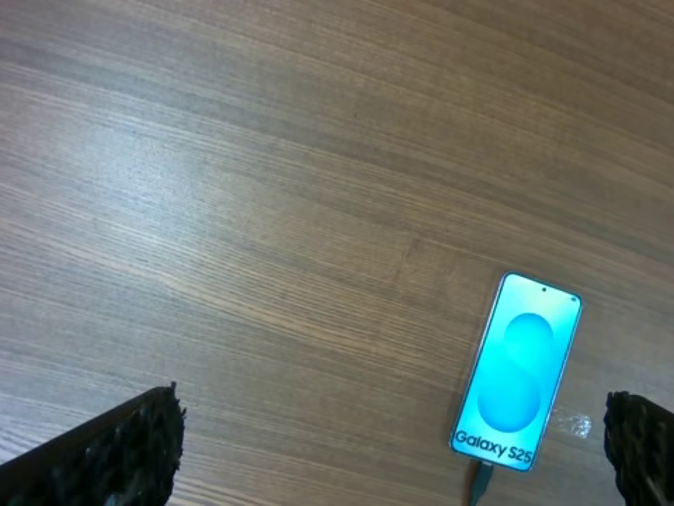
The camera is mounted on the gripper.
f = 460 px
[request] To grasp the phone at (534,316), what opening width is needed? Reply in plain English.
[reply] The phone at (534,316): about 2.7 inches.
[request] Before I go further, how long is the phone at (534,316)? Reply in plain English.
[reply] Roughly 5.8 inches.
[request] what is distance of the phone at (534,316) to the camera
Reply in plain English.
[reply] 14.2 inches.
